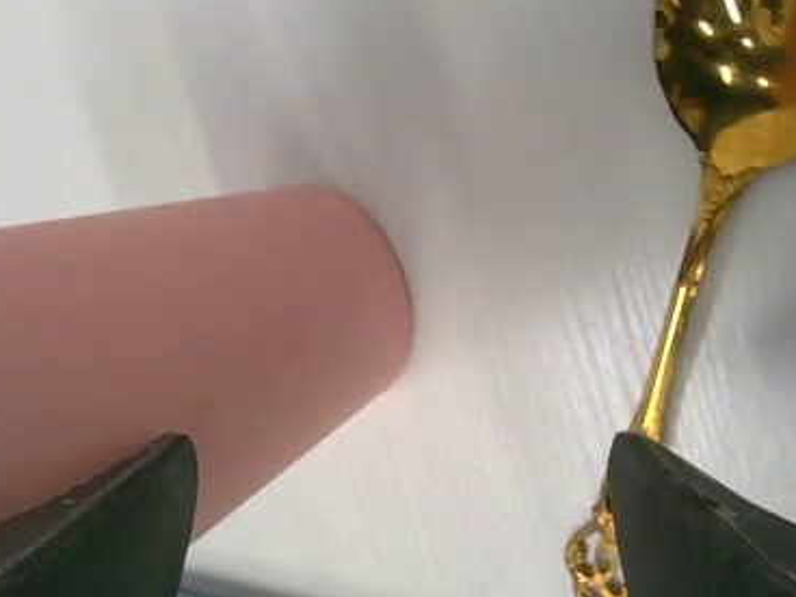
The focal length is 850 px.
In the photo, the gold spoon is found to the right of the gripper.
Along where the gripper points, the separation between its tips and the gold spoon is 0.032 m.
